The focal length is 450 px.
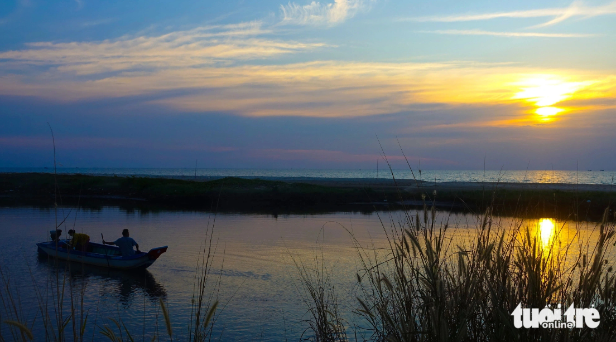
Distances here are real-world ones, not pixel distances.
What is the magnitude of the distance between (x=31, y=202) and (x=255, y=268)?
2588 centimetres

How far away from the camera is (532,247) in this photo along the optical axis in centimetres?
351

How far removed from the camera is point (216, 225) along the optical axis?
21.6 m

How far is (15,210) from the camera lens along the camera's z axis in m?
26.3

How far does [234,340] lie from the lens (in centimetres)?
783

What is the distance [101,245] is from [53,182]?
92.1ft

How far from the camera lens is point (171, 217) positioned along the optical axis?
2461 centimetres

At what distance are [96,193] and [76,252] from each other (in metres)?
26.8

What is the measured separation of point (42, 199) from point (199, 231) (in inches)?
876

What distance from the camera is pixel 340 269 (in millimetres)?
12469

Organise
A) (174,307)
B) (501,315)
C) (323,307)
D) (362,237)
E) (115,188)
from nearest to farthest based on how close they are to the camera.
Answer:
1. (501,315)
2. (323,307)
3. (174,307)
4. (362,237)
5. (115,188)

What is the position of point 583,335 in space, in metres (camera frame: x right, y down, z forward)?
(1.72, 1.03, 2.83)

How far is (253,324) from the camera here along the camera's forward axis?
28.7 feet

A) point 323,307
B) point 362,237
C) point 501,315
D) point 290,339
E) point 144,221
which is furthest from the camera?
point 144,221

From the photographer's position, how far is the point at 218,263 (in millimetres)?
13688

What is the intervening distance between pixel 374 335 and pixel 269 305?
5.10 metres

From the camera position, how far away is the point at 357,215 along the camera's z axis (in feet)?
87.6

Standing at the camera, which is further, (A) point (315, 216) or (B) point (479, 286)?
(A) point (315, 216)

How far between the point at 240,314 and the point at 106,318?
2.59 meters

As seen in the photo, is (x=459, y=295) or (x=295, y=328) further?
(x=295, y=328)

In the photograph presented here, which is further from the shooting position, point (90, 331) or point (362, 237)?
point (362, 237)

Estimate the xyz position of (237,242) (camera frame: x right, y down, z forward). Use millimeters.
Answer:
(-2658, 2700, 17047)

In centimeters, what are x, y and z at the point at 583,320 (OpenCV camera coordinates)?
(172, 93, 282)
